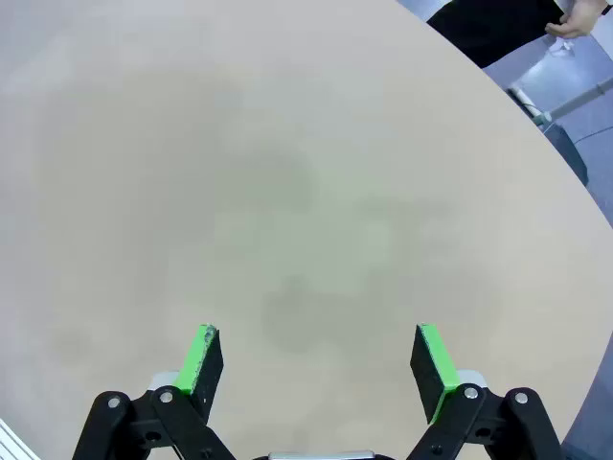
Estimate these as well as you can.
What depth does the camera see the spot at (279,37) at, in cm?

approx. 28.1 centimetres

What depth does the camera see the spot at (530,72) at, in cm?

approx. 149.7 centimetres

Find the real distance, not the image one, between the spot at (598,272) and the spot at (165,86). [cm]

approx. 51.6 centimetres

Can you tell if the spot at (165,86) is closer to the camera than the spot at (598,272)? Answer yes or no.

yes

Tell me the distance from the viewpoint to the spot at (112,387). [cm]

approx. 22.5 centimetres

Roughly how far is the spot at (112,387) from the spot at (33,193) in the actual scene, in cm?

approx. 17.7 centimetres

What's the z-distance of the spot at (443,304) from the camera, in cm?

approx. 27.8 centimetres

